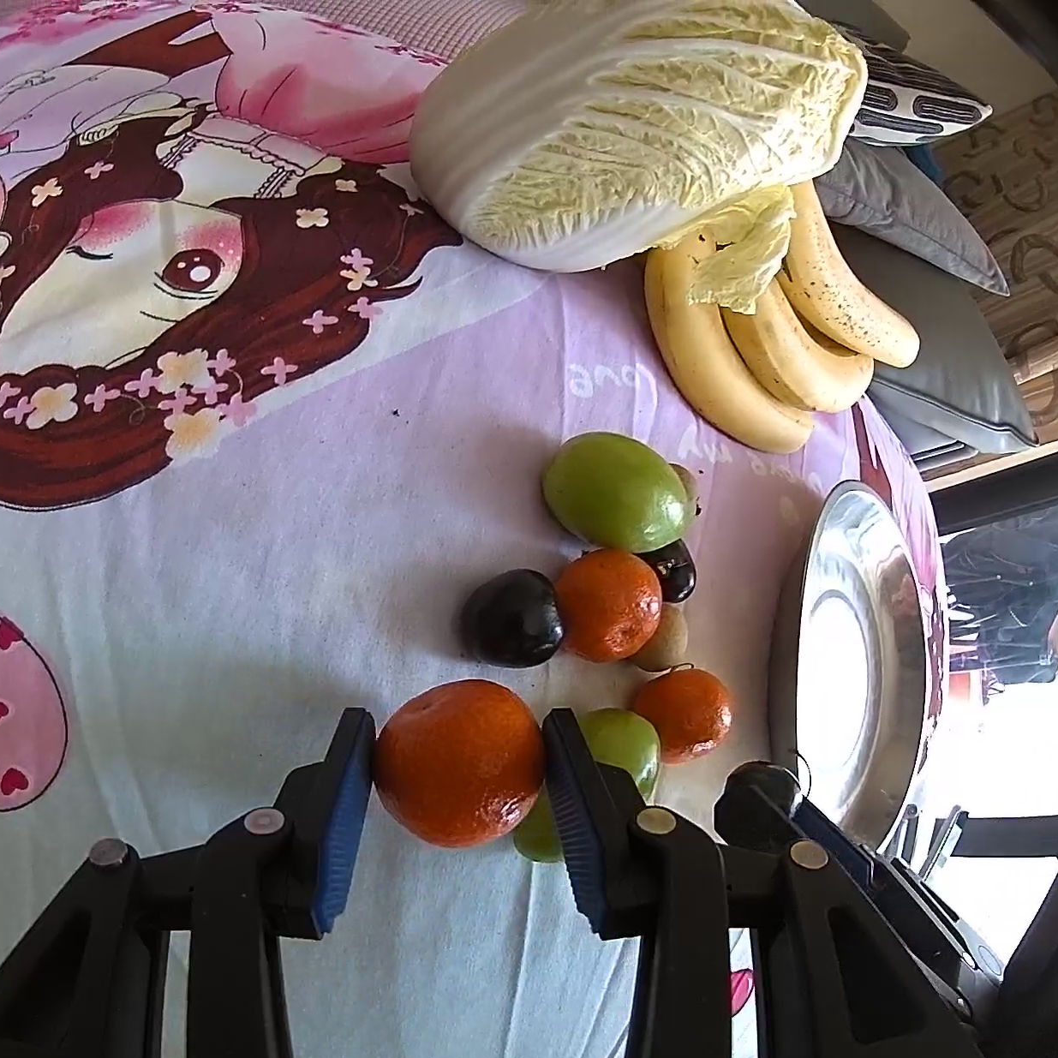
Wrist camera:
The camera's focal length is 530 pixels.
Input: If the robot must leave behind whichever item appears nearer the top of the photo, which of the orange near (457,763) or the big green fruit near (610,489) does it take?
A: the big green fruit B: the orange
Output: B
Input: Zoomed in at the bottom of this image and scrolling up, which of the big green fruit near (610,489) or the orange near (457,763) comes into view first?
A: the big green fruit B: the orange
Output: B
